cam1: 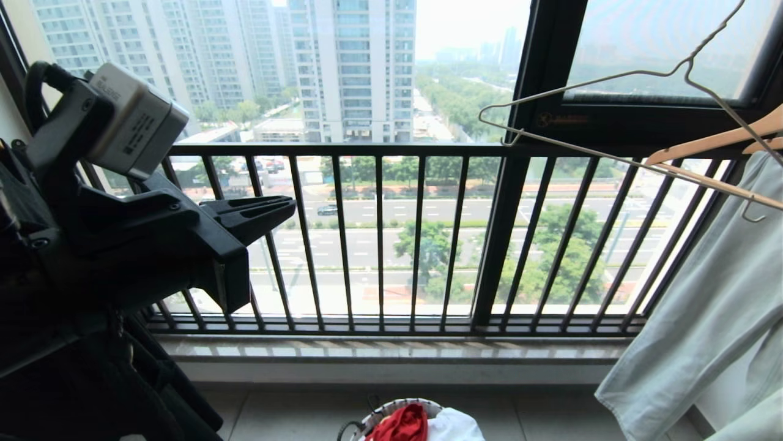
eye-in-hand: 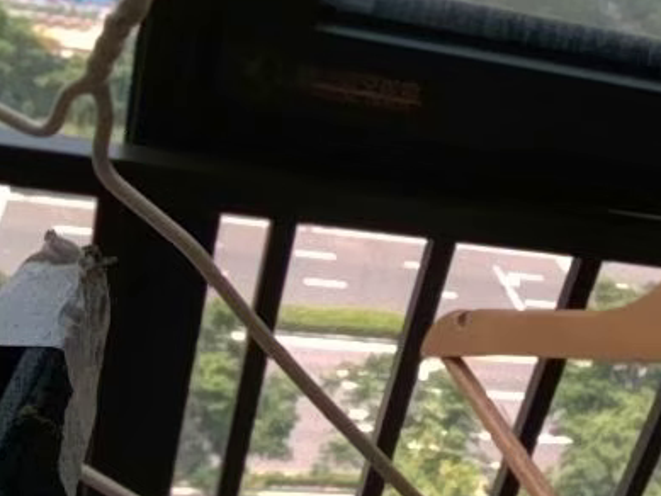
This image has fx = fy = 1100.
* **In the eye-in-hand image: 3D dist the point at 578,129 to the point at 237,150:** 27.1 cm.
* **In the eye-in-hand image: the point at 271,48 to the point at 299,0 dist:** 4.0 cm.
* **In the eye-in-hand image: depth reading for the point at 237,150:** 85.9 cm.
